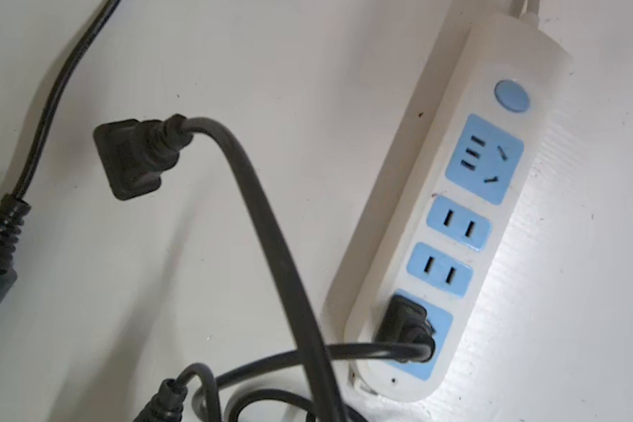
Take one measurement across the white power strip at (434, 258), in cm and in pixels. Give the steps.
Physical size ≈ 18.8 cm
Edge pixels: (377, 392), (533, 26)
Apparent size = sqrt((533 - 377)^2 + (392 - 26)^2) = 398 px
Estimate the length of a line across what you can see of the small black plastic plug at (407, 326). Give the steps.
Physical size ≈ 2.5 cm
Edge pixels: (384, 316), (434, 339)
Apparent size = sqrt((434 - 384)^2 + (339 - 316)^2) = 55 px
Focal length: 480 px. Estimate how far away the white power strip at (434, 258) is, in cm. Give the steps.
Distance = focal length * physical size / apparent size = 480 * 18.8 / 398 = 22.7 cm
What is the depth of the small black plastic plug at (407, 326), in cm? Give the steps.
Distance = focal length * physical size / apparent size = 480 * 2.5 / 55 = 21.8 cm
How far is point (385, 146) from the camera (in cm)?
26.0
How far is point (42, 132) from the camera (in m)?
0.22
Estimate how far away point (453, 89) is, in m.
0.25
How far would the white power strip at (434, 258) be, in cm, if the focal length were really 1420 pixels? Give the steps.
Distance = focal length * physical size / apparent size = 1420 * 18.8 / 398 = 67.1 cm
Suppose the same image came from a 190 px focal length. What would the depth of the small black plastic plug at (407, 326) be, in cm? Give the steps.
Distance = focal length * physical size / apparent size = 190 * 2.5 / 55 = 8.6 cm
